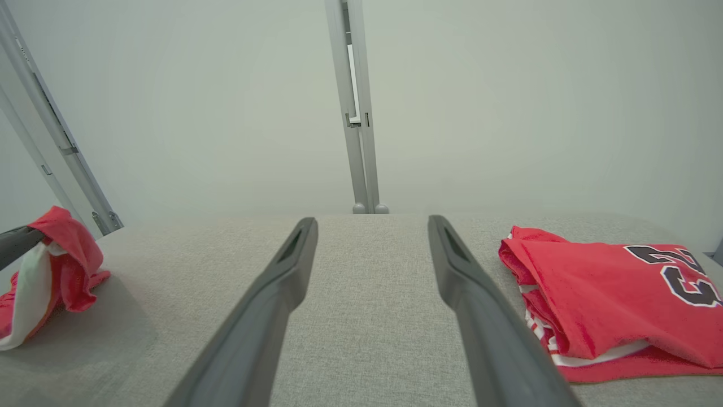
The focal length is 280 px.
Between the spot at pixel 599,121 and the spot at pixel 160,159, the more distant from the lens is the spot at pixel 160,159.
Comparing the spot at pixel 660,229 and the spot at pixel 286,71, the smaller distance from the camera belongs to the spot at pixel 660,229.
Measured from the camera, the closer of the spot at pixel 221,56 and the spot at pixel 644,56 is the spot at pixel 644,56.
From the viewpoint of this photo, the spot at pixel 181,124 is 33 inches away.
